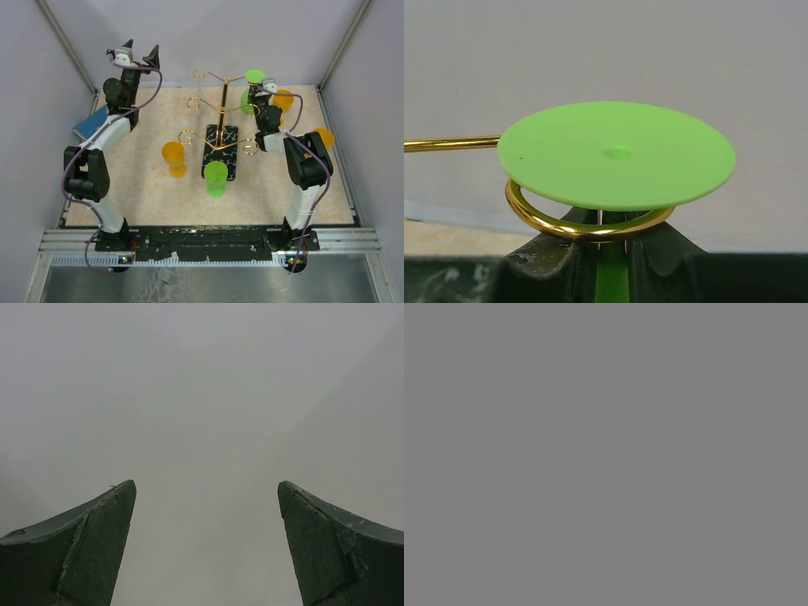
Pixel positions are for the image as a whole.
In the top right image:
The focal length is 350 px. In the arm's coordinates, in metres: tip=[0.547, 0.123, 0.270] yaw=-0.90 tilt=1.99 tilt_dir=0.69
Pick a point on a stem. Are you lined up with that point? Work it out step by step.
Stem: pixel (610, 287)
Spot straight below the gripper: (612, 195)
Offset right in the image ≈ 0.001 m
Offset up in the image ≈ -0.050 m
Image right, in the arm's axes = (cos(yaw), sin(yaw)) = (cos(-0.90), sin(-0.90)) = (0.622, -0.783)
Image up, in the arm's axes = (-sin(yaw), cos(yaw)) = (0.783, 0.622)
Move = offset right × image right + offset up × image up = 0.001 × (0.622, -0.783) + (-0.050) × (0.783, 0.622) = (-0.039, -0.032) m
Goal = tip + move = (0.547, 0.123) + (-0.039, -0.032) = (0.508, 0.091) m
Length of the move = √((-0.039)² + (-0.032)²) = 0.050 m
Lined up (within 0.02 m)? 0.050 ≥ 0.02, so no
